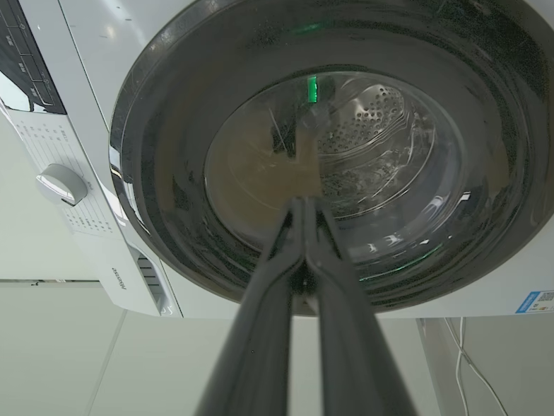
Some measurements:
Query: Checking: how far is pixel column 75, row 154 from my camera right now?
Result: 41.9 centimetres
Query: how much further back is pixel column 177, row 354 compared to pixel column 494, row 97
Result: 89.5 centimetres
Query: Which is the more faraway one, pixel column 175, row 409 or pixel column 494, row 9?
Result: pixel column 175, row 409
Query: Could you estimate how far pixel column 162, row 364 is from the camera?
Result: 117.2 centimetres
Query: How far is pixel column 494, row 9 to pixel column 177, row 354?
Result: 124.1 centimetres
